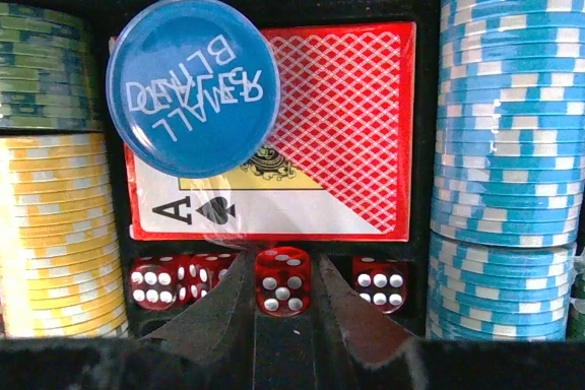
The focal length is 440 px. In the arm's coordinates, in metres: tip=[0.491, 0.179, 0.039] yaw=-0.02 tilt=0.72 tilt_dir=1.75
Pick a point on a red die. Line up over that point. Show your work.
Red die: at (281, 271)
Spot straight below the gripper: (285, 263)
Offset right in the picture: about 0.001 m
Offset up in the picture: about 0.001 m
Picture right, in the arm's axes = (cos(yaw), sin(yaw)) = (cos(-0.02), sin(-0.02)) = (1.000, -0.020)
Picture up, in the arm's axes = (-sin(yaw), cos(yaw)) = (0.020, 1.000)
Move = offset right * picture right + offset up * picture up = 0.001 * (1.000, -0.020) + 0.001 * (0.020, 1.000) = (0.001, 0.001) m
Goal = tip + move = (0.491, 0.179) + (0.001, 0.001) = (0.492, 0.180) m
Length of the move = sqrt(0.001^2 + 0.001^2) = 0.001 m
Lined up already (within 0.02 m)? 0.001 < 0.02, so yes
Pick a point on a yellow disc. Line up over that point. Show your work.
Yellow disc: at (84, 139)
Spot straight below the gripper: (285, 263)
Offset right in the picture: about -0.060 m
Offset up in the picture: about 0.041 m
Picture right, in the arm's axes = (cos(yaw), sin(yaw)) = (cos(-0.02), sin(-0.02)) = (1.000, -0.020)
Picture up, in the arm's axes = (-sin(yaw), cos(yaw)) = (0.020, 1.000)
Move = offset right * picture right + offset up * picture up = -0.060 * (1.000, -0.020) + 0.041 * (0.020, 1.000) = (-0.059, 0.042) m
Goal = tip + move = (0.491, 0.179) + (-0.059, 0.042) = (0.432, 0.221) m
Length of the move = sqrt((-0.059)^2 + 0.042^2) = 0.072 m
Lined up already (within 0.02 m)? 0.072 >= 0.02, so no
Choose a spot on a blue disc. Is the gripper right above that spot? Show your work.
Blue disc: at (192, 68)
Spot straight below the gripper: (285, 263)
Offset right in the picture: about -0.023 m
Offset up in the picture: about 0.062 m
Picture right, in the arm's axes = (cos(yaw), sin(yaw)) = (cos(-0.02), sin(-0.02)) = (1.000, -0.020)
Picture up, in the arm's axes = (-sin(yaw), cos(yaw)) = (0.020, 1.000)
Move = offset right * picture right + offset up * picture up = -0.023 * (1.000, -0.020) + 0.062 * (0.020, 1.000) = (-0.022, 0.062) m
Goal = tip + move = (0.491, 0.179) + (-0.022, 0.062) = (0.469, 0.241) m
Length of the move = sqrt((-0.022)^2 + 0.062^2) = 0.066 m
Lined up (within 0.02 m)? 0.066 >= 0.02, so no
